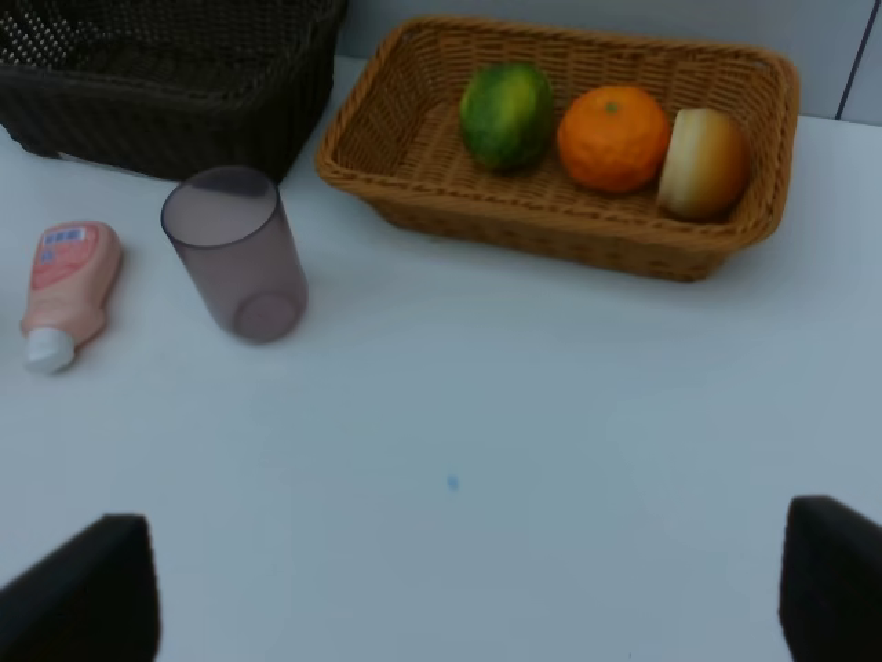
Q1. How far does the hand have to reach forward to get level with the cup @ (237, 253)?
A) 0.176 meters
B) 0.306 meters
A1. B

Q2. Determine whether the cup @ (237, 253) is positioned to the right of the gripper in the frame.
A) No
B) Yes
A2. A

